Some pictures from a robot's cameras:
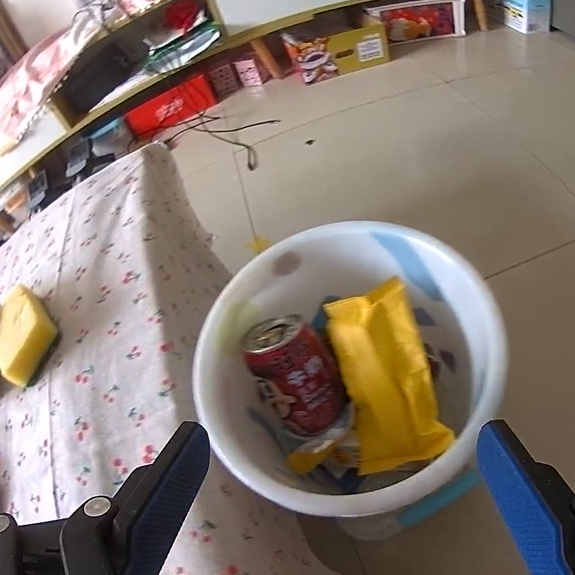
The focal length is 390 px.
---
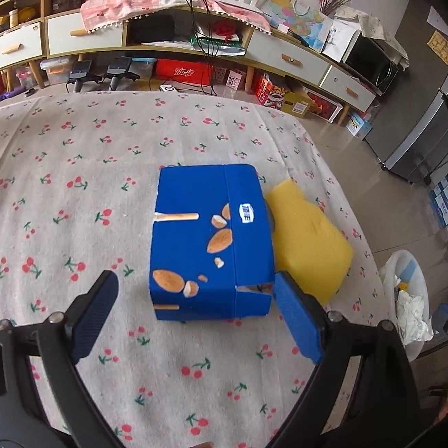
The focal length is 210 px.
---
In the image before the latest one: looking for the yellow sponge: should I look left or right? Left.
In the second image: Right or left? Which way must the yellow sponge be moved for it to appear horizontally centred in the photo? Left.
